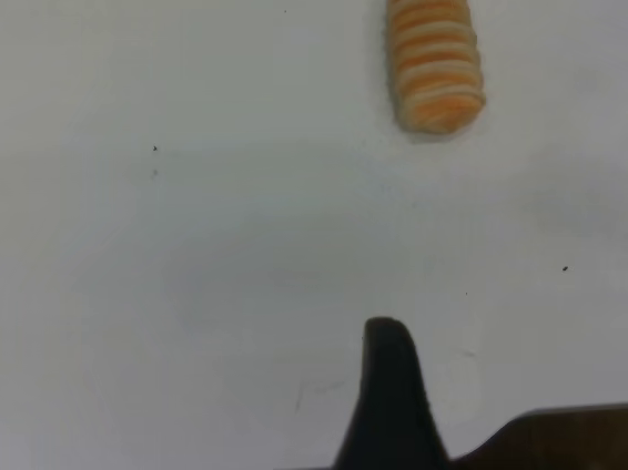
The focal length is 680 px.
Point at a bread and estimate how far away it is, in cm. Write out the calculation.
Location: (434, 59)
Endpoints: (389, 57), (475, 41)
Size in pixels = sqrt((475 - 389)**2 + (57 - 41)**2) = 87 px
Real size ~ 6.2 cm
Depth = focal length * real size / size in pixels = 680 * 6.2 / 87 = 48.5 cm
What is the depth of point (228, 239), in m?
0.464
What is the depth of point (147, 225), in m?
0.470
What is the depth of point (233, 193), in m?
0.480
